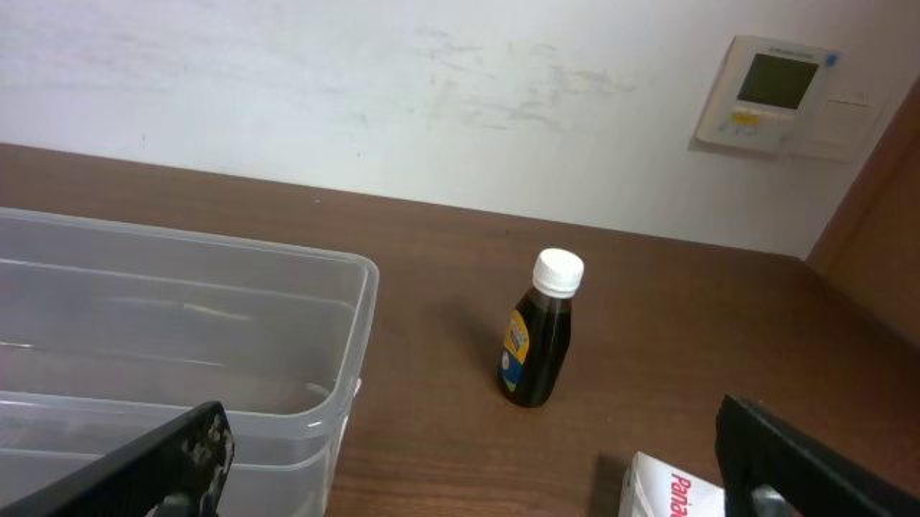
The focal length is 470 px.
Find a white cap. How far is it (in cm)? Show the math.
Pixel: (561, 266)
Edges: (535, 265), (580, 280)
Span in the image = sqrt((580 - 535)^2 + (280 - 265)^2) = 47 px
Actual span ≈ 2.9 cm
Depth = focal length * actual span / span in the image = 470 * 2.9 / 47 = 29.0 cm
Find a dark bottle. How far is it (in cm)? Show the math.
Pixel: (538, 332)
Edges: (512, 318), (569, 336)
Span in the image = sqrt((569 - 512)^2 + (336 - 318)^2) = 60 px
Actual span ≈ 4.0 cm
Depth = focal length * actual span / span in the image = 470 * 4.0 / 60 = 31.3 cm
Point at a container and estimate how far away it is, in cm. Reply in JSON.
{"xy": [161, 320], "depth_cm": 29.6}
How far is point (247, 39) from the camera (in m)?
0.533
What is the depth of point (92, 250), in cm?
27.1
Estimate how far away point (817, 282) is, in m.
0.644
